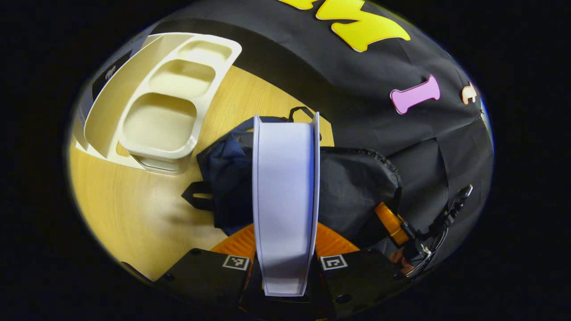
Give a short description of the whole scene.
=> A gripper with orange fingers holds a white, book-like object above a dark bag. A cream container with rounded compartments sits on a wood-look surface to the left. Black material fills much of the background, with yellow and pink cut-out shapes on it.
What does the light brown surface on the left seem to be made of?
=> It seems to be made of wood, or a material with a wood-grain finish.
Along the viewing direction, how far away is pixel (268, 57)? In metres, please.
=> 0.329
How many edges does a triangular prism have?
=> A triangular prism has nine edges.
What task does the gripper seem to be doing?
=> Moving a white book-like object
